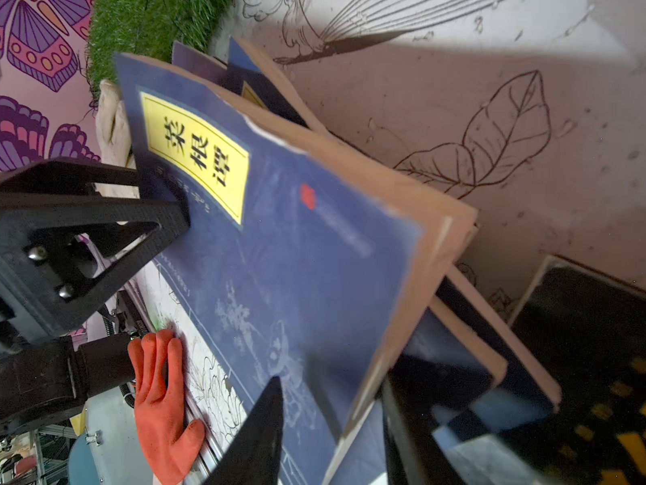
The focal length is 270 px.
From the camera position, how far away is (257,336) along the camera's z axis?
0.427ft

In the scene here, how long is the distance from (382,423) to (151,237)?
5.46 inches

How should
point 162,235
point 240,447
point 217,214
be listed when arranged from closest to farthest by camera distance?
1. point 240,447
2. point 217,214
3. point 162,235

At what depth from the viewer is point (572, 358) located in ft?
0.243

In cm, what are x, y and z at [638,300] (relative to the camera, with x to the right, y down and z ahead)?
(7.7, 1.3, 6.5)

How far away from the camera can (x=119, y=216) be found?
13.8 centimetres

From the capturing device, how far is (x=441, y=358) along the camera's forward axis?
7.9cm

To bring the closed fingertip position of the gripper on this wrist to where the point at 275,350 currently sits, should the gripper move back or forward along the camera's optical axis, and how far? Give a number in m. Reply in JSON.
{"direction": "forward", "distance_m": 0.026}

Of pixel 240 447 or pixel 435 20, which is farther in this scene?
pixel 435 20

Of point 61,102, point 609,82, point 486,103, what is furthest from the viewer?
point 61,102

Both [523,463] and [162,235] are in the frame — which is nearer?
[523,463]

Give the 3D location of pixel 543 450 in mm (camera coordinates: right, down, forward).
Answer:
(67, 59, 82)

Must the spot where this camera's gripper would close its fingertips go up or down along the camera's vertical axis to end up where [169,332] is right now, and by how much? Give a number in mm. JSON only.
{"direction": "down", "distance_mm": 50}

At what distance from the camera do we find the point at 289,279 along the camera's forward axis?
0.103 m

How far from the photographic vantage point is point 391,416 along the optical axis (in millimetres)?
78

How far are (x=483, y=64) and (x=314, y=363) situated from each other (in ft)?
0.429

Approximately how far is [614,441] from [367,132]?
0.458 ft

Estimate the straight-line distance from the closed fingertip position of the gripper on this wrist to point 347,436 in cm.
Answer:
2.0

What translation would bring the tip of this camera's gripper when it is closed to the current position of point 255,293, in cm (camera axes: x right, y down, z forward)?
(-3.2, -2.7, 2.8)

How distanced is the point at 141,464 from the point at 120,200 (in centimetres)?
51.2

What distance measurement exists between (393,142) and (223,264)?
0.103 m

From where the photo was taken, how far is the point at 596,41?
8.8cm

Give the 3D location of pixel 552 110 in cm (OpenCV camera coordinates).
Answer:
(8.4, -4.5, 9.7)

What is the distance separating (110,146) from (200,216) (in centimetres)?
27.6

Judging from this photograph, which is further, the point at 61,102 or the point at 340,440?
the point at 61,102

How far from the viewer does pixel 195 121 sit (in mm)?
119

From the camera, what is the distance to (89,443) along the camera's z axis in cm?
71.4
